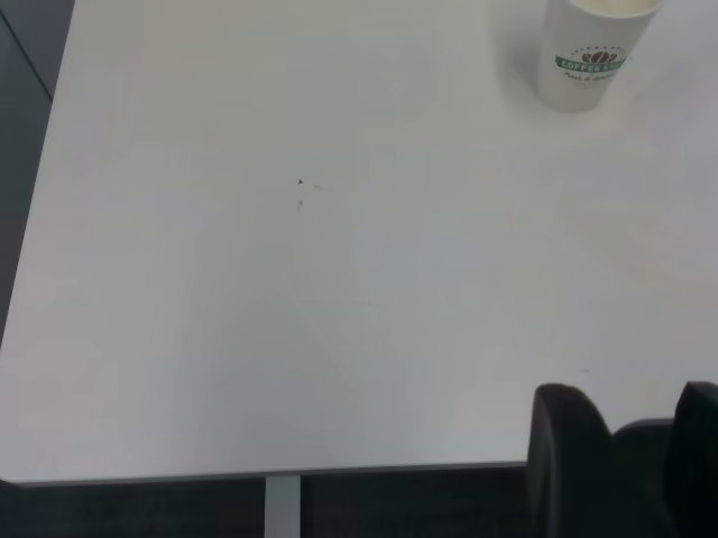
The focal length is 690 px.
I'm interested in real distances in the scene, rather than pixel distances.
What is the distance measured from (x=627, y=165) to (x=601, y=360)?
17.9 cm

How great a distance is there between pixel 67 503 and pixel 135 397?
938 mm

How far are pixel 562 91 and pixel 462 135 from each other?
0.09 meters

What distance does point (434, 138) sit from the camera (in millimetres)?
594

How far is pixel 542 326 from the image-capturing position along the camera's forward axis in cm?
51.6

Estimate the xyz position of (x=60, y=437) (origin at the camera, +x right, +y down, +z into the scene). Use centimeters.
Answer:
(-21.3, 11.2, 48.3)

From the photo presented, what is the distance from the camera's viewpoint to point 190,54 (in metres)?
0.64

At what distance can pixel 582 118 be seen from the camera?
60.2 centimetres

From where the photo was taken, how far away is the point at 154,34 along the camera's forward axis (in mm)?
650

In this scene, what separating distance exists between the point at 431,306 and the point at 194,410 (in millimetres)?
189

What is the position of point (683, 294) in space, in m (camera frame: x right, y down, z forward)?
(0.241, 0.013, 0.526)

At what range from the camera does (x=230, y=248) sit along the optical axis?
0.55 meters

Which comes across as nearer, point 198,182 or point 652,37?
point 198,182

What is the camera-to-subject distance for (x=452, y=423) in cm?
48.4

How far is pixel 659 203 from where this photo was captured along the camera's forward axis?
563 millimetres

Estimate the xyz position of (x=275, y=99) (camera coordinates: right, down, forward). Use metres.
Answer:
(-0.081, -0.159, 0.615)

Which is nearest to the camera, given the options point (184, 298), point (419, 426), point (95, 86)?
point (419, 426)

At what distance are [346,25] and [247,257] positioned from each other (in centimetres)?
26.0

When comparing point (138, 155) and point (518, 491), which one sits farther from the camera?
point (518, 491)

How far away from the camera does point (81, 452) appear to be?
47.8cm

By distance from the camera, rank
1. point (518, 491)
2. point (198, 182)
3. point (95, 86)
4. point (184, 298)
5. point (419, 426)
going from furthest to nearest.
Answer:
point (518, 491) → point (95, 86) → point (198, 182) → point (184, 298) → point (419, 426)

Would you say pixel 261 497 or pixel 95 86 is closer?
pixel 95 86

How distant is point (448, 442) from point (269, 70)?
37.0cm
